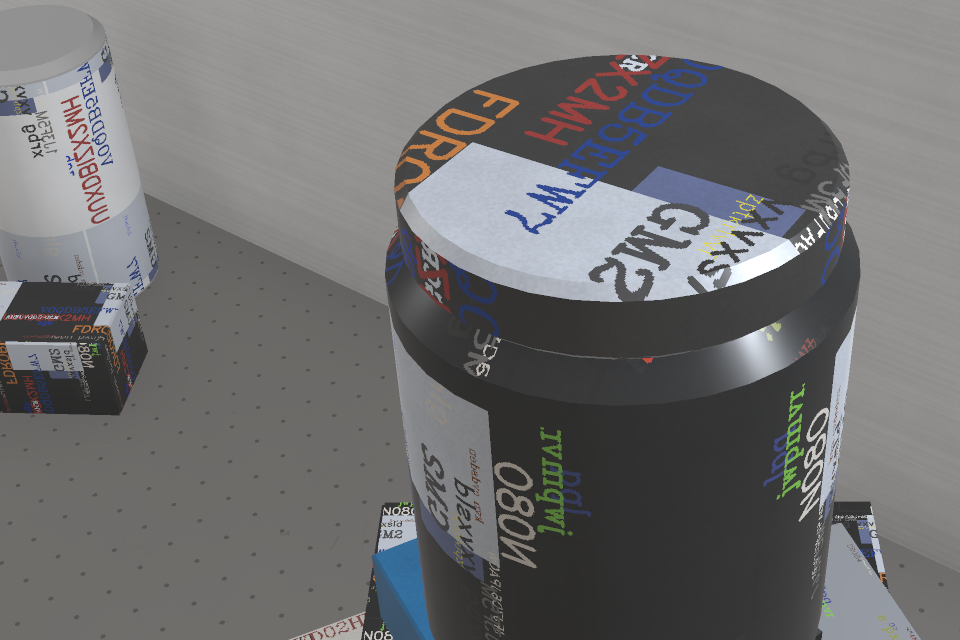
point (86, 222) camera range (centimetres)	62
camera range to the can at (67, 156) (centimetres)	60
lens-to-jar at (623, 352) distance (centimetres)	23
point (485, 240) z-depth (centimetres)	24
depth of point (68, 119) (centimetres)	60
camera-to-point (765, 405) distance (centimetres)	24
